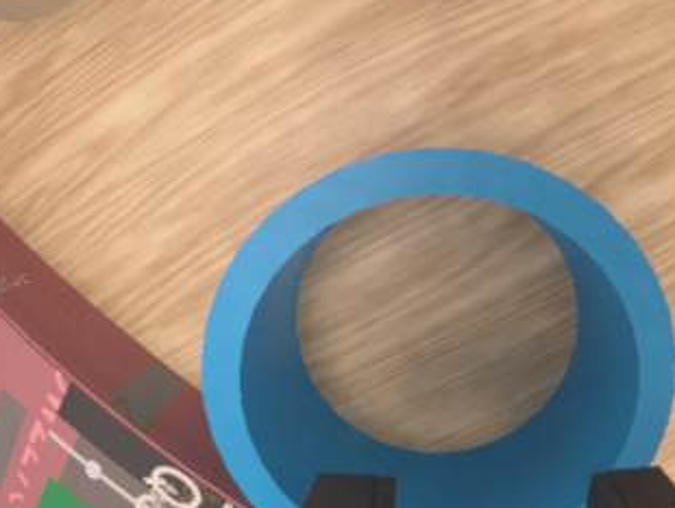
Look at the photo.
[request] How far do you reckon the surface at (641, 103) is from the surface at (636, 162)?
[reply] 1.6 cm
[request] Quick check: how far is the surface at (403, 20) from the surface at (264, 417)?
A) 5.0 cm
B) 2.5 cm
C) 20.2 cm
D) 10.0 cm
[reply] D)
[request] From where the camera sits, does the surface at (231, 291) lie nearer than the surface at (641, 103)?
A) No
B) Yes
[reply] B)
